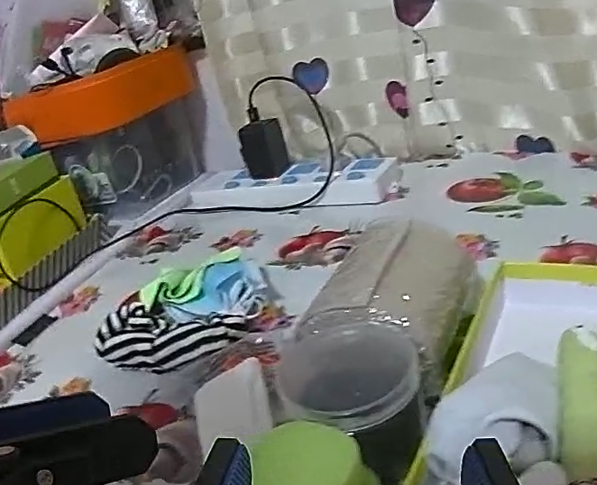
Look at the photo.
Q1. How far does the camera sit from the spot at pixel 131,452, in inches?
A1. 6.0 inches

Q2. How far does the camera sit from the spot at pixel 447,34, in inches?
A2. 22.6 inches

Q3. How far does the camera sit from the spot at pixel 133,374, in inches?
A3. 16.2 inches

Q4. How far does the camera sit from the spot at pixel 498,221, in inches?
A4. 19.2 inches

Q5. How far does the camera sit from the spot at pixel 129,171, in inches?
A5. 30.4 inches

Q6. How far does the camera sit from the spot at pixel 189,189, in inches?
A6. 32.9 inches

